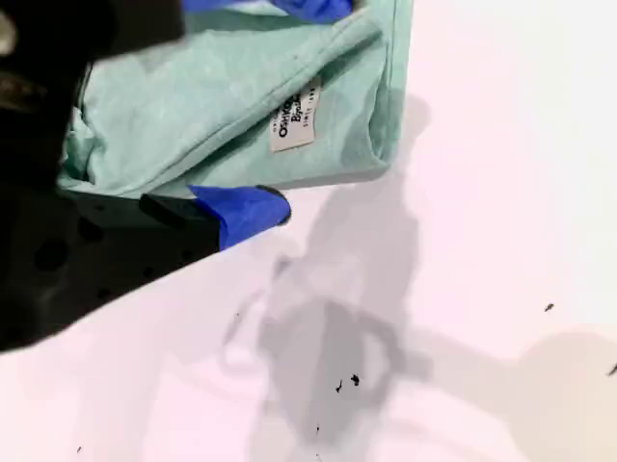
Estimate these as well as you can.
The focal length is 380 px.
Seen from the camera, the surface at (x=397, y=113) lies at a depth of 133 millimetres.
